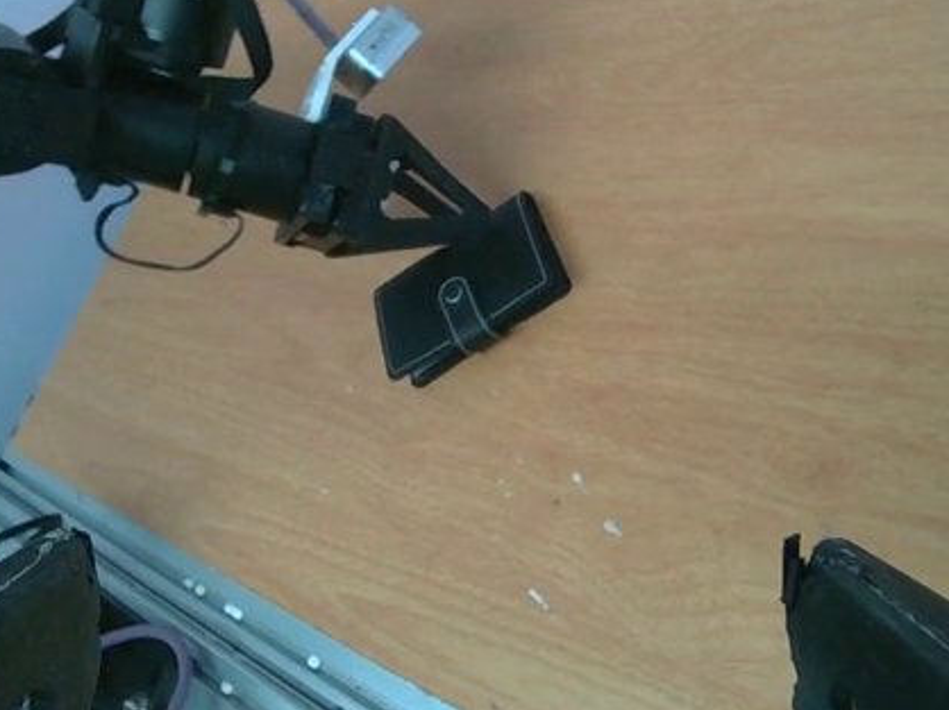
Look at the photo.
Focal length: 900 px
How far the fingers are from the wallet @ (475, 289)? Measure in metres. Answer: Approximately 0.372 m.
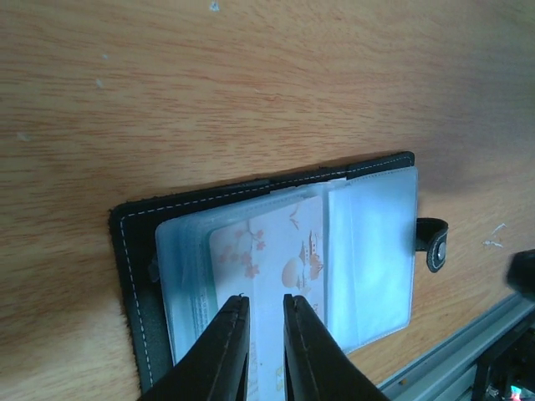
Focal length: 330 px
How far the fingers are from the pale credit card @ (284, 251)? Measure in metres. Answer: Approximately 0.033 m.
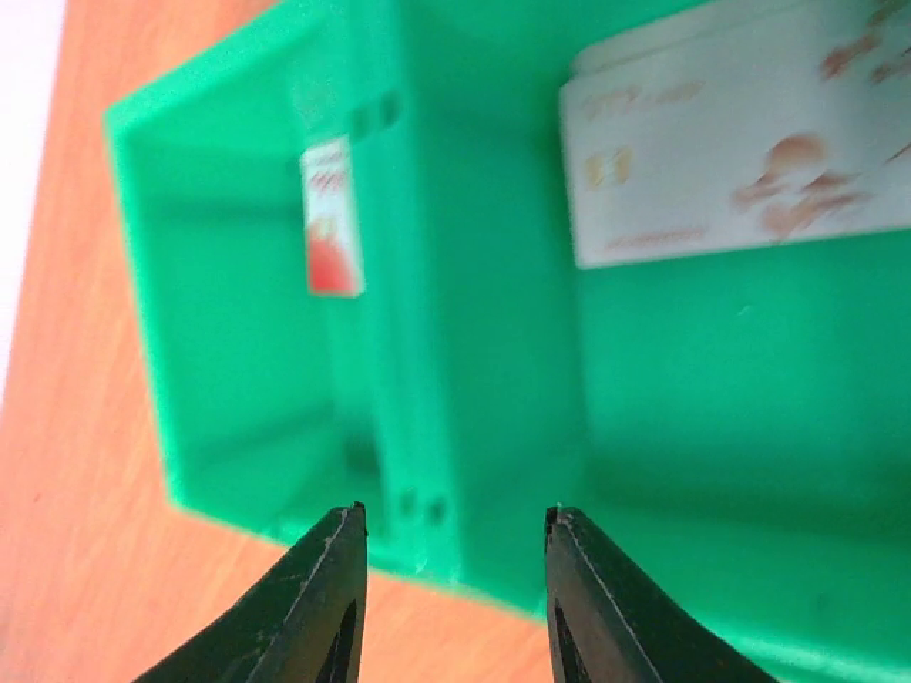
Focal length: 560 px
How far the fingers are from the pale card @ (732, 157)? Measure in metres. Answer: Approximately 0.114 m.
